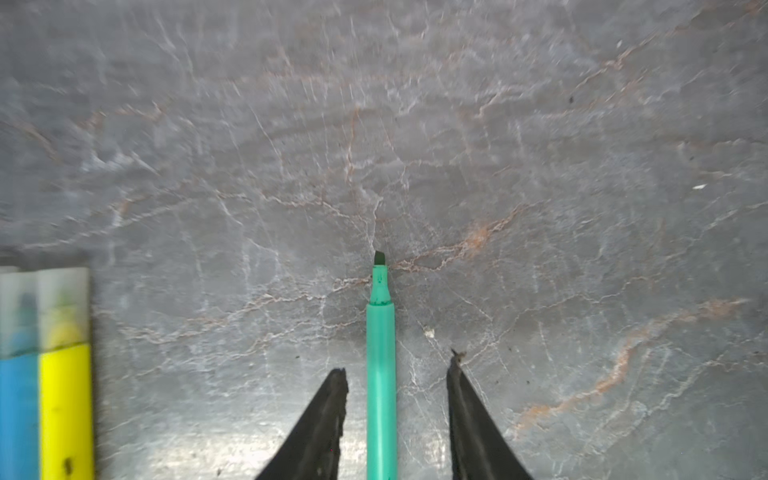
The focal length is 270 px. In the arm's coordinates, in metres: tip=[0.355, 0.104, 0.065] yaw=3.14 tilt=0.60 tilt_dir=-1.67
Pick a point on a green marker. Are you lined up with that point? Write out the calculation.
Green marker: at (382, 385)
Where the gripper would land if it went straight down: (385, 349)
Error right in the image ≈ -0.002 m
Error up in the image ≈ -0.016 m
Image right, in the arm's axes = (cos(yaw), sin(yaw)) = (cos(3.14), sin(3.14)) = (-1.000, 0.002)
Image up, in the arm's axes = (-sin(yaw), cos(yaw)) = (-0.002, -1.000)
Move = error right · image right + error up · image up = -0.002 · (-1.000, 0.002) + (-0.016) · (-0.002, -1.000) = (0.002, 0.016) m
New position = tip + move = (0.355, 0.104) + (0.002, 0.016) = (0.357, 0.120) m
Length of the move = √(0.002² + 0.016²) = 0.016 m
Lined up (within 0.02 m)? 0.016 < 0.02, so yes
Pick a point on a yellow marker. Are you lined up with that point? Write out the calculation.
Yellow marker: at (73, 397)
Where the gripper would land if it went straight down: (385, 349)
Error right in the image ≈ -0.145 m
Error up in the image ≈ -0.017 m
Image right, in the arm's axes = (cos(yaw), sin(yaw)) = (cos(3.14), sin(3.14)) = (-1.000, 0.002)
Image up, in the arm's axes = (-sin(yaw), cos(yaw)) = (-0.002, -1.000)
Move = error right · image right + error up · image up = -0.145 · (-1.000, 0.002) + (-0.017) · (-0.002, -1.000) = (0.145, 0.017) m
New position = tip + move = (0.355, 0.104) + (0.145, 0.017) = (0.500, 0.121) m
Length of the move = √(0.145² + 0.017²) = 0.146 m
Lined up (within 0.02 m)? 0.146 ≥ 0.02, so no
